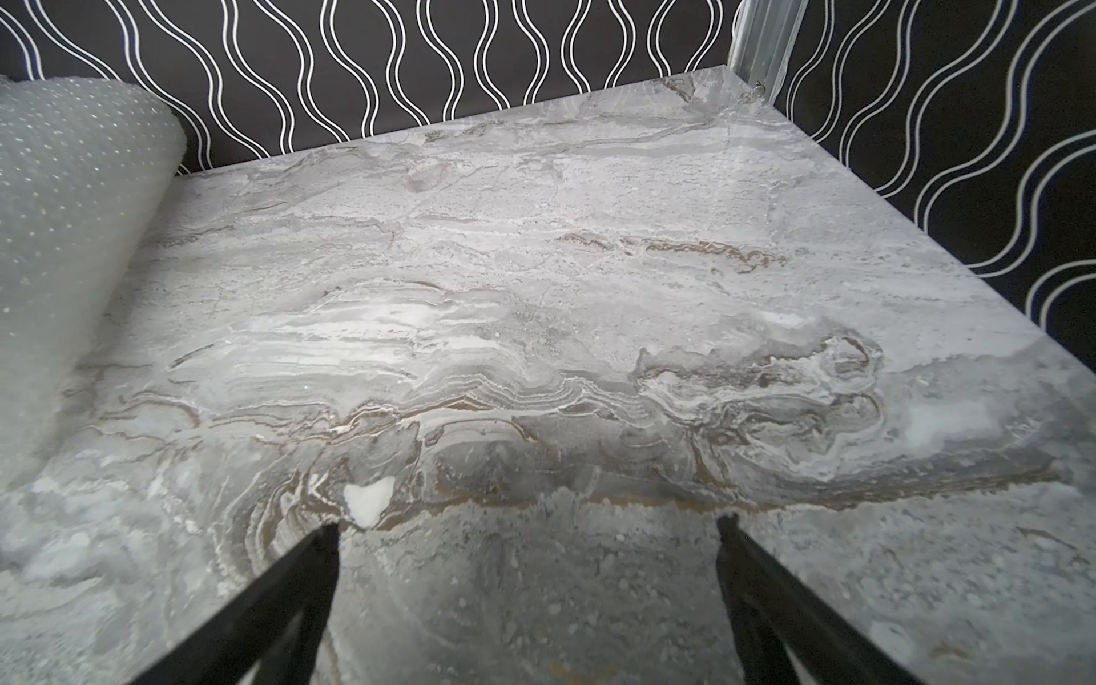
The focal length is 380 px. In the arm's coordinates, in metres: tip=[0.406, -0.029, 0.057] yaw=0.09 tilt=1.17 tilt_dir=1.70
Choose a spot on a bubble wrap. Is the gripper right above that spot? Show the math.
Bubble wrap: pixel (93, 141)
Where the gripper would land: (549, 591)
Gap right in the picture ~ -0.297 m
Gap up in the picture ~ 0.235 m
Picture right, in the arm's axes = (cos(yaw), sin(yaw)) = (cos(0.09), sin(0.09)) = (0.996, 0.090)
Picture up, in the arm's axes = (-sin(yaw), cos(yaw)) = (-0.090, 0.996)
Move = gap right * picture right + gap up * picture up = -0.297 * (0.996, 0.090) + 0.235 * (-0.090, 0.996) = (-0.317, 0.207) m
New position = tip + move = (0.406, -0.029) + (-0.317, 0.207) = (0.089, 0.178) m
Length of the move = sqrt((-0.317)**2 + 0.207**2) = 0.379 m
Lined up (within 0.02 m)? 0.379 >= 0.02, so no
